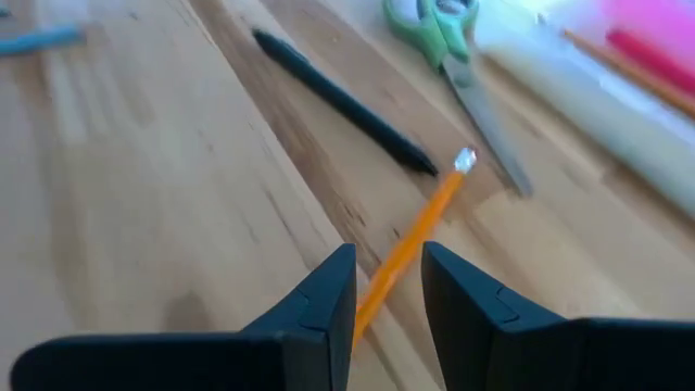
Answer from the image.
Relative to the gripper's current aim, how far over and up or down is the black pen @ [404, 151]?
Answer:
1.4 centimeters right / 1.6 centimeters up
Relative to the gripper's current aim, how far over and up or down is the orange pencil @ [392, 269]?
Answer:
0.4 centimeters right / 1.9 centimeters down
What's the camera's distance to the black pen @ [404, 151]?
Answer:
~17.1 centimeters
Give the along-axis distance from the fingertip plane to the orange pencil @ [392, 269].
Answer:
~2.3 centimeters
